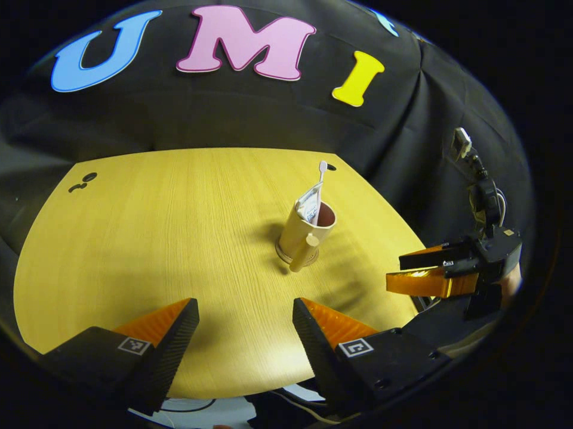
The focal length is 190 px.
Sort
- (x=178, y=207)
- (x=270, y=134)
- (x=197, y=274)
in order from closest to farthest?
(x=197, y=274) < (x=178, y=207) < (x=270, y=134)

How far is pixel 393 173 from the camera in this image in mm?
886

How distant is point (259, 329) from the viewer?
9.03 inches

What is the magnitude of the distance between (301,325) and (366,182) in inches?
28.80

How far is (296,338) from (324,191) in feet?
1.49

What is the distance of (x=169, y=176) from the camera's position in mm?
433

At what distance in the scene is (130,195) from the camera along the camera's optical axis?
339 millimetres

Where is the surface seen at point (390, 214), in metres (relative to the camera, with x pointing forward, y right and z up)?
(0.587, 0.358, 0.001)

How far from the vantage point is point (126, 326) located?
6.1cm

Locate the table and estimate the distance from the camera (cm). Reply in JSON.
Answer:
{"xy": [153, 238], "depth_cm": 28.3}

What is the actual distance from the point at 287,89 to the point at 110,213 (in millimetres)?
647

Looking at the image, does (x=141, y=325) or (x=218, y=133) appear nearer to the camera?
(x=141, y=325)

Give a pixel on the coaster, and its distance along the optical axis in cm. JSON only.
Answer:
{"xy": [284, 255], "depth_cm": 34.5}

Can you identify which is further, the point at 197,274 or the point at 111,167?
the point at 111,167

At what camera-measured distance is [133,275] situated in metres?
0.22

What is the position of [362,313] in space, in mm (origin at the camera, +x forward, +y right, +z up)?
(294, 152, -205)

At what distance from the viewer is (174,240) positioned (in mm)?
297

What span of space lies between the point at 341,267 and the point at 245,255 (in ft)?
0.64

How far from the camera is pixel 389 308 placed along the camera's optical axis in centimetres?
31.7
